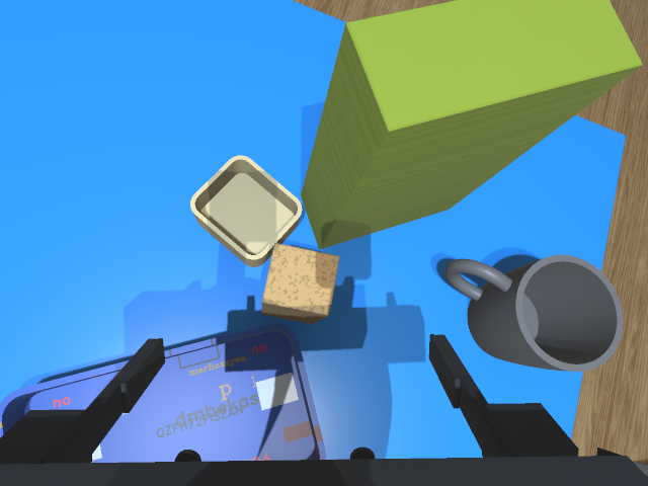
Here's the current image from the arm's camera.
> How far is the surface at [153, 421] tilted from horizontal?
0°
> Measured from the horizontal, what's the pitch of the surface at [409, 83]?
0°
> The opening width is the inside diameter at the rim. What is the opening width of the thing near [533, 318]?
6.6 centimeters
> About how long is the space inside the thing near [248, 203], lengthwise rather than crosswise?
6.1 centimeters
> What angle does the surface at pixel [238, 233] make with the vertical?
90°
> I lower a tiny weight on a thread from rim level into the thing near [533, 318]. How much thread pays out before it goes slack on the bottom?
7.8 centimeters
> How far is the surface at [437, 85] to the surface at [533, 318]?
26.3 centimeters
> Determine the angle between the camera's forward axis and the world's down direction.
16°
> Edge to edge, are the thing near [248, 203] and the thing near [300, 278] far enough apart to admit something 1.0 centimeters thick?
no
